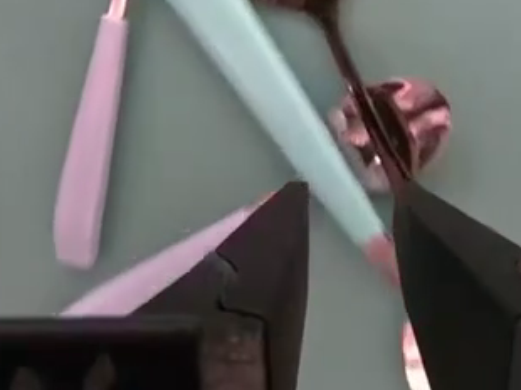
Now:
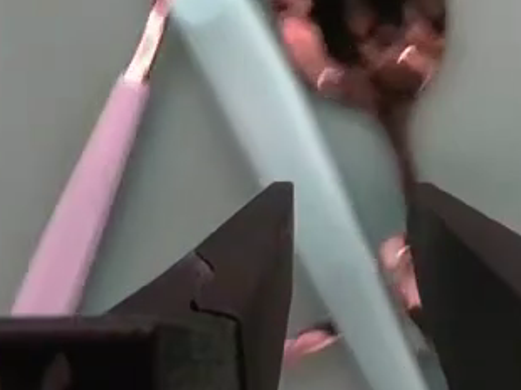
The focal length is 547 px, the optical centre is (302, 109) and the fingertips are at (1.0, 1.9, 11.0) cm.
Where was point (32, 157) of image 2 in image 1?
[44, 98]
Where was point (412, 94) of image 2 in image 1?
out of view
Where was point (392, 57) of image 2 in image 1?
out of view
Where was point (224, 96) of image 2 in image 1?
[188, 16]
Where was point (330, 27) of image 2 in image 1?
out of view
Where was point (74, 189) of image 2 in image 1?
[82, 123]
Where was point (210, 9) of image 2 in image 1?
out of view
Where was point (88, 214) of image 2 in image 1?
[97, 144]
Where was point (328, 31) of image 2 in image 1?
out of view
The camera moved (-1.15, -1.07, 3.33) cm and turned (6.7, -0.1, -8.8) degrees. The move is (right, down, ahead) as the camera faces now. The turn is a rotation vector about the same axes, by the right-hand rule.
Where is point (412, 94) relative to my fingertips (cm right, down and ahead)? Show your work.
Match in image 1: out of view, so can't triangulate
Depth by eye ≈ 12.4 cm
Right of the camera = (x − centre x) × depth ÷ focal length = (412 − 302) × 12.4 ÷ 547 = 2.5 cm
Down from the camera = (y − centre y) × depth ÷ focal length = (94 − 109) × 12.4 ÷ 547 = -0.3 cm
Offset = (right, down, depth) − fingertips = (2.5, -0.3, 12.4) − (1.0, 1.9, 11.0) = (1.5, -2.2, 1.4) cm
If I closed now, would that point be between the fingertips? no
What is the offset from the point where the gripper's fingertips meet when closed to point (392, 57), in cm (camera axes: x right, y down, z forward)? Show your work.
Match in image 1: out of view, so can't triangulate
Depth by eye ≈ 12.4 cm
Right of the camera = (x − centre x) × depth ÷ focal length = (392 − 302) × 12.4 ÷ 547 = 2.0 cm
Down from the camera = (y − centre y) × depth ÷ focal length = (57 − 109) × 12.4 ÷ 547 = -1.2 cm
Offset = (right, down, depth) − fingertips = (2.0, -1.2, 12.4) − (1.0, 1.9, 11.0) = (1.0, -3.1, 1.4) cm
If I closed now, would that point be between the fingertips? no
